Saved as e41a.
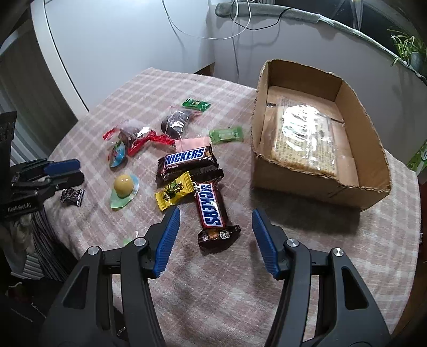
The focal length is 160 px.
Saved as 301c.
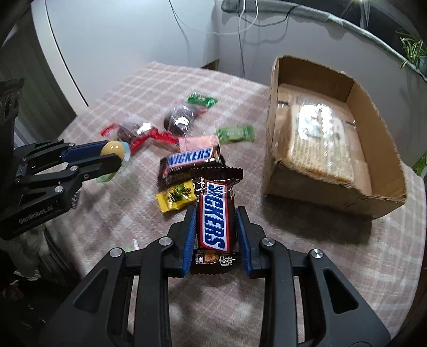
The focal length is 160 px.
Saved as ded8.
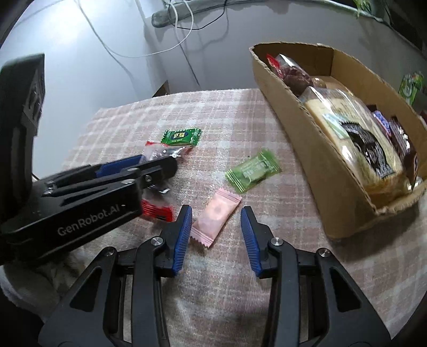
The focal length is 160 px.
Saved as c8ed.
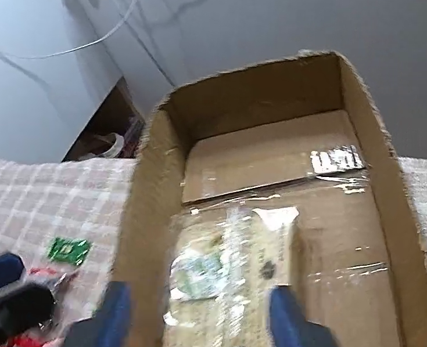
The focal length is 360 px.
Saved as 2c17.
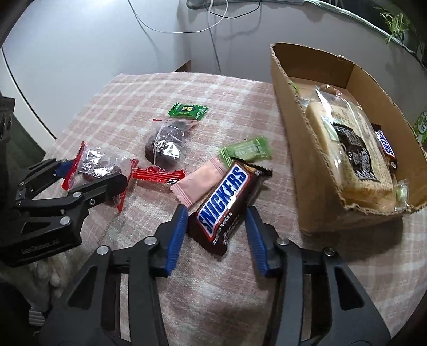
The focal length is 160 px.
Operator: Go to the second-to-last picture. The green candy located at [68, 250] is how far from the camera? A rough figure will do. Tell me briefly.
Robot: Roughly 31 cm from the viewpoint.
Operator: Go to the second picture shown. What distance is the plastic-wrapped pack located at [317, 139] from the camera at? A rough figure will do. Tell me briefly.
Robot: It's about 14 cm away.
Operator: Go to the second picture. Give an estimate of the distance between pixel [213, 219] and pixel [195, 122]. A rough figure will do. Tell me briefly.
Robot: 16 cm or so.
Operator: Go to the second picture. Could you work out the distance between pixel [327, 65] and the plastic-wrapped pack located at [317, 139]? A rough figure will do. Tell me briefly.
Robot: roughly 53 cm
